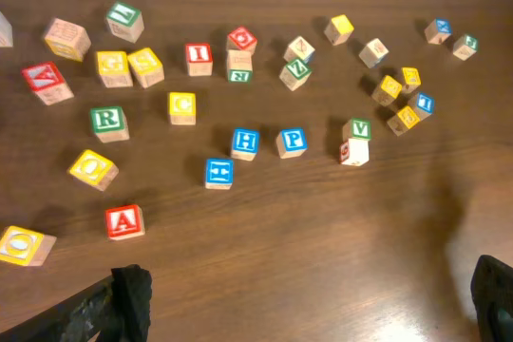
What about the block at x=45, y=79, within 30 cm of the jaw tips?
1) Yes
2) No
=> 2)
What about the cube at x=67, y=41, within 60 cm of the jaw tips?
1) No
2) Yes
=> 2)
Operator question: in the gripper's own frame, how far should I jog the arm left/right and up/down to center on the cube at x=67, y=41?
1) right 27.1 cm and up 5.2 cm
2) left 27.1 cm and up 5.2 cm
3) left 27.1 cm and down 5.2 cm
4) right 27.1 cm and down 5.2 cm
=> 2)
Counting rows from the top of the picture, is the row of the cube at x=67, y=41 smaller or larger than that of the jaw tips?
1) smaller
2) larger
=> 1)
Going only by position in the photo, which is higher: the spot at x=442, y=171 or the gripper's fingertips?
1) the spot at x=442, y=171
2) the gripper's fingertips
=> 1)
